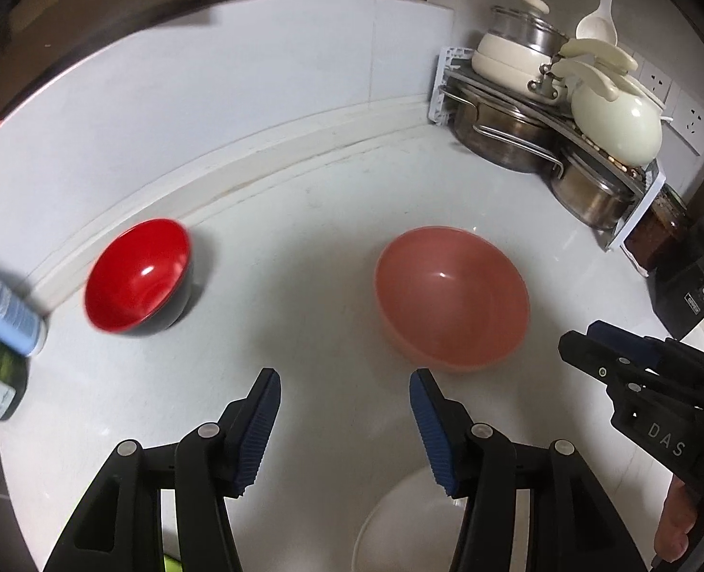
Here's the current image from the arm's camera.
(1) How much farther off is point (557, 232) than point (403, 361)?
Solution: 0.108m.
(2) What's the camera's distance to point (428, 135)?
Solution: 0.463m.
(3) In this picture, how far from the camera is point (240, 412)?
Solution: 0.082m.
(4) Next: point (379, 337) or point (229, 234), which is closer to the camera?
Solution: Point (379, 337).
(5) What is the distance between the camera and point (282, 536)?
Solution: 0.149m.
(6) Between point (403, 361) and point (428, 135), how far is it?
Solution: 0.414m.
